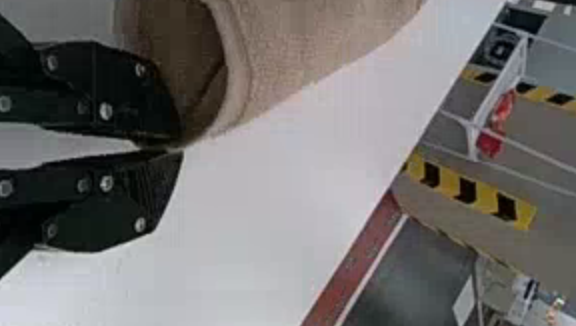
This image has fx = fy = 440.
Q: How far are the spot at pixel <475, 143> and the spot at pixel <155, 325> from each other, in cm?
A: 184.3 centimetres
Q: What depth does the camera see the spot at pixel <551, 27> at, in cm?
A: 223.7 centimetres
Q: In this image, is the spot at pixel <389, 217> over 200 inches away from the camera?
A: nope
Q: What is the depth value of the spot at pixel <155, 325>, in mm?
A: 283 millimetres
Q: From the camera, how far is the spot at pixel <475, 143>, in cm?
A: 186.9 centimetres
